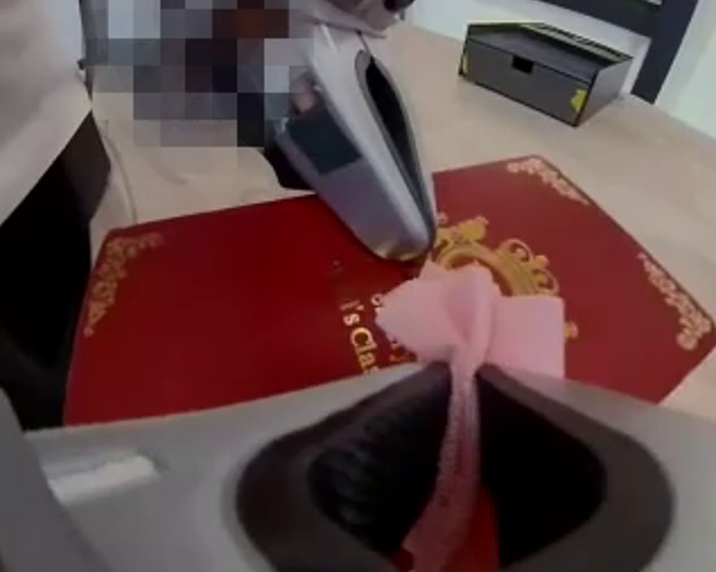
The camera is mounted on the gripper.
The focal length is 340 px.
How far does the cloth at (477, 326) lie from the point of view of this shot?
0.117 meters
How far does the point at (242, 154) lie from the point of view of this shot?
0.300 meters
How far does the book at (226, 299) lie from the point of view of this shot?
0.152 meters
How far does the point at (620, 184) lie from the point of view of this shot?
0.261 meters
